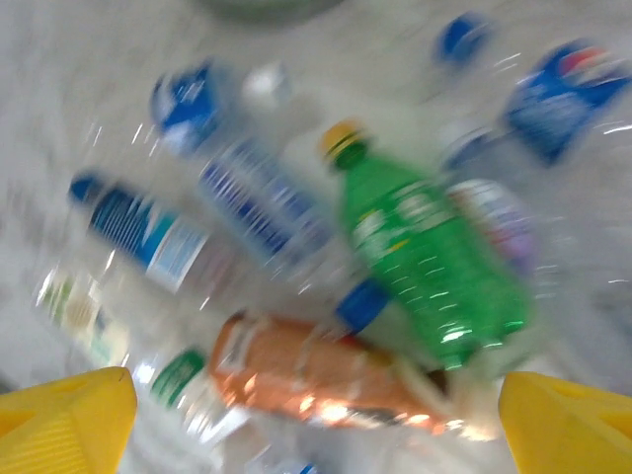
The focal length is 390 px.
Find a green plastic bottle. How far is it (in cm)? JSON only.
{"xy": [464, 300], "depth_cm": 19.9}
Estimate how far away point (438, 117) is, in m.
0.275
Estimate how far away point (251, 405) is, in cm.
21.9
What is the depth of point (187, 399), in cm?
25.2
